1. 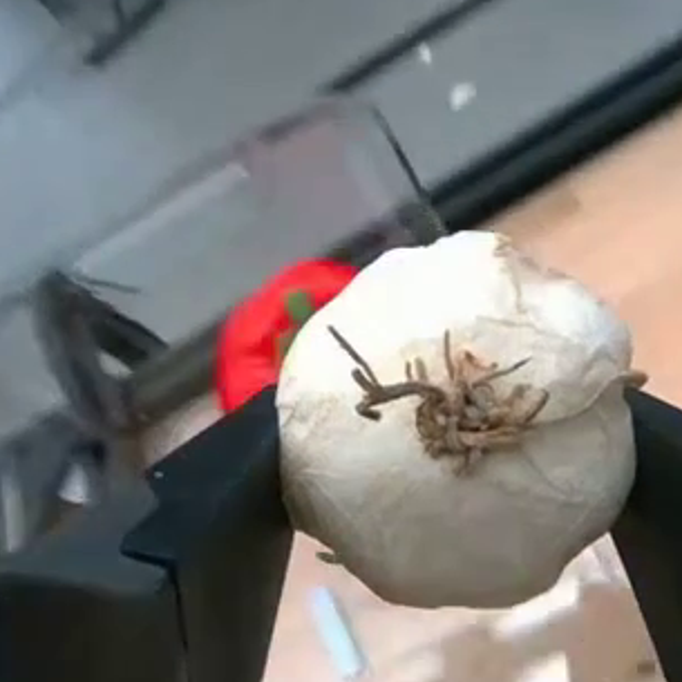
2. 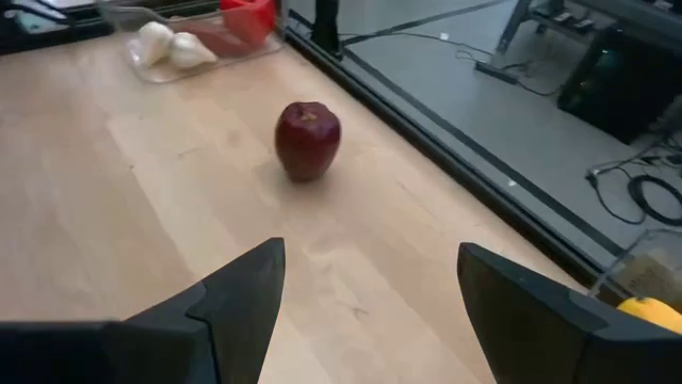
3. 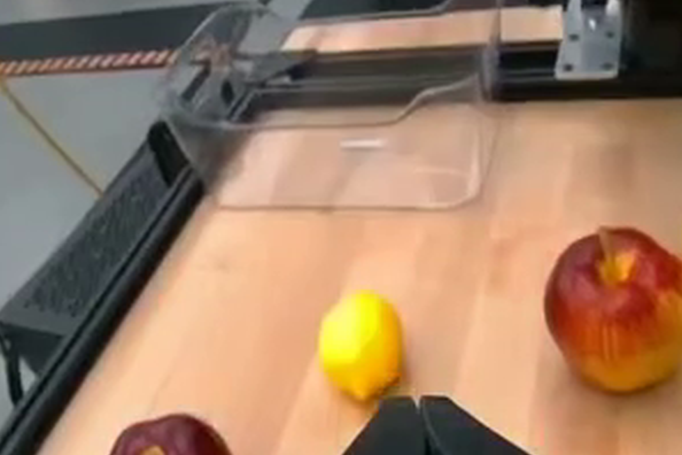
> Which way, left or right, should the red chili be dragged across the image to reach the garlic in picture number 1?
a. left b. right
b. right
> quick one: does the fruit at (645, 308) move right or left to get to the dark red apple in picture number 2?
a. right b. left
b. left
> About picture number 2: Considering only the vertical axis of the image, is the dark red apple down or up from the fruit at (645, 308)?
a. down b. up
b. up
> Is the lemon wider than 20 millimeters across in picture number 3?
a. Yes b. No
a. Yes
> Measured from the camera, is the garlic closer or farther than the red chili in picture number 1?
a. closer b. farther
a. closer
